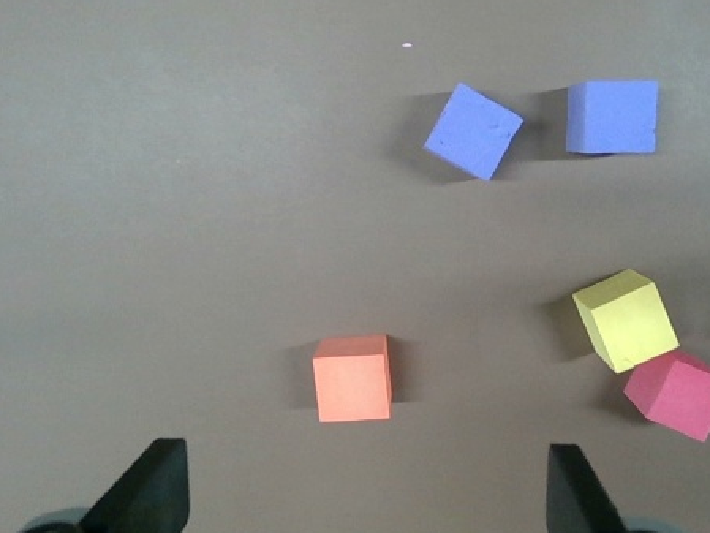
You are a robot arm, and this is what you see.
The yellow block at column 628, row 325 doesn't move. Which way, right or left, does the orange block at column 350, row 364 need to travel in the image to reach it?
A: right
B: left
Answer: A
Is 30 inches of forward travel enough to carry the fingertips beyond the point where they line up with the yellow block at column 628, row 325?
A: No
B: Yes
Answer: B
